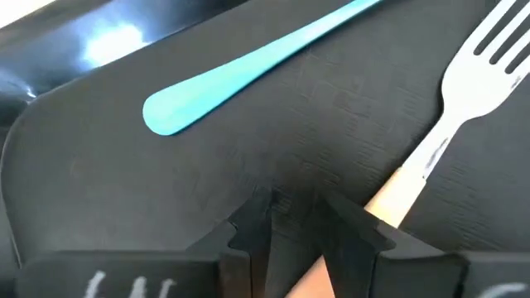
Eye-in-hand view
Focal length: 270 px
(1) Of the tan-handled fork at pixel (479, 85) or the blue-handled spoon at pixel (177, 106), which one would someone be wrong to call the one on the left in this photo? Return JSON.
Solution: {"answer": "the tan-handled fork"}
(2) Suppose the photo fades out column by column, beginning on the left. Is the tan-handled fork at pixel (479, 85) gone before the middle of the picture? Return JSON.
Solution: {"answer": "no"}
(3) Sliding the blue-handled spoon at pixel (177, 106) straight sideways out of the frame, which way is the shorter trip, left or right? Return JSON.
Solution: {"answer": "left"}
